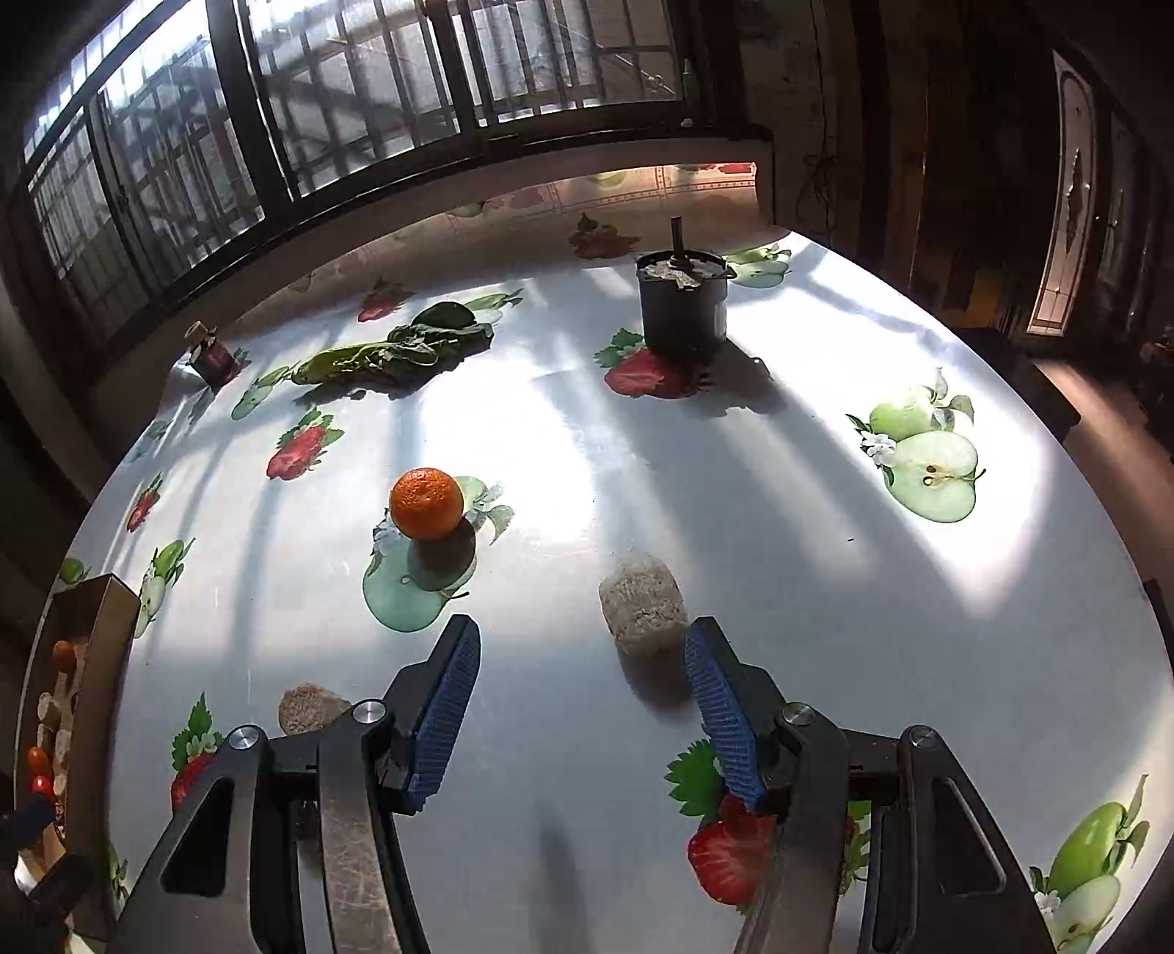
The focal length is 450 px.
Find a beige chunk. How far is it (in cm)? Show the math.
Position in the image: (642, 601)
Endpoints: (624, 560), (660, 650)
Span in the image = √((660 - 624)² + (650 - 560)²) = 97 px
Real span ≈ 3.4 cm
Distance = focal length · real span / span in the image = 450 · 3.4 / 97 = 15.8 cm
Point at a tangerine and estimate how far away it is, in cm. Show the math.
Position in the image: (425, 501)
Endpoints: (426, 467), (426, 539)
Span in the image = 539 - 467 = 72 px
Real span ≈ 3.3 cm
Distance = focal length · real span / span in the image = 450 · 3.3 / 72 = 20.6 cm
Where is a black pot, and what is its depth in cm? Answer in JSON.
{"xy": [682, 319], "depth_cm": 25.2}
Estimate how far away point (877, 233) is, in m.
0.83
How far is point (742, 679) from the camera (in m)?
0.09
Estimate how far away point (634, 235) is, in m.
0.44
